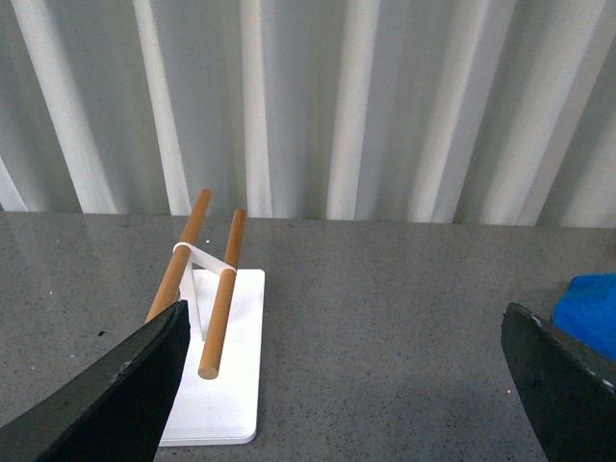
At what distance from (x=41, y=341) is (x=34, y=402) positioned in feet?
0.279

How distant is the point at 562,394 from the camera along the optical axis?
0.079 m

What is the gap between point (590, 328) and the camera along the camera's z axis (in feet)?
1.424

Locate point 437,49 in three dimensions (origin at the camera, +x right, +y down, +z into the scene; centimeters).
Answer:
(19.1, -27.7, 56.3)

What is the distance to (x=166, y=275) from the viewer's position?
321mm

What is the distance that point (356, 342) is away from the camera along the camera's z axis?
45.3 centimetres

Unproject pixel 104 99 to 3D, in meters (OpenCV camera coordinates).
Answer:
(-0.316, -0.213, 0.592)

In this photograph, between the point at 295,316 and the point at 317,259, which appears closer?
the point at 295,316

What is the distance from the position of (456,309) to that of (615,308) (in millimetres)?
169

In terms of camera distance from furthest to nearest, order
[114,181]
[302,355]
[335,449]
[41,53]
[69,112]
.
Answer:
[114,181] > [69,112] > [41,53] > [302,355] > [335,449]

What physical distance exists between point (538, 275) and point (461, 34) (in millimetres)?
374

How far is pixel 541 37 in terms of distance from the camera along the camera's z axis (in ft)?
1.822

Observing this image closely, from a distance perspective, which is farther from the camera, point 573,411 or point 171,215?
point 171,215

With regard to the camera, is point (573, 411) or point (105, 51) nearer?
point (573, 411)

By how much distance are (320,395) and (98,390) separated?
35.4cm

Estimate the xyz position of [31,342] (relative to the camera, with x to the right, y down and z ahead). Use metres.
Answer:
(-0.312, 0.119, 0.430)

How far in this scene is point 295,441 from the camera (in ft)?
1.139

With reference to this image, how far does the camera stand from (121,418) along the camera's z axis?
0.070 m

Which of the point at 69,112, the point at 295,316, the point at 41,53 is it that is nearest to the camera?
the point at 295,316

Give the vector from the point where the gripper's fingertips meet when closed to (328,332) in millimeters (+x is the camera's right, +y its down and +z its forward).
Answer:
(16, 94, 363)

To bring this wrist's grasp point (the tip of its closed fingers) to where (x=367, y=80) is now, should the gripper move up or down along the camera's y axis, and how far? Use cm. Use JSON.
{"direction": "up", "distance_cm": 24.8}

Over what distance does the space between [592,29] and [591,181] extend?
0.280 metres

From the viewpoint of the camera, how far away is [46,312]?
470mm

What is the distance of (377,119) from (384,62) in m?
0.086

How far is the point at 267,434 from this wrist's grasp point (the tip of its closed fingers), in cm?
30.1

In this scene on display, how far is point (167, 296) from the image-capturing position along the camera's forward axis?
298 mm

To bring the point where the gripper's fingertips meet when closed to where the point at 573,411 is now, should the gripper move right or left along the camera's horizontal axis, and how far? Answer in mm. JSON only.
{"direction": "right", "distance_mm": 44}
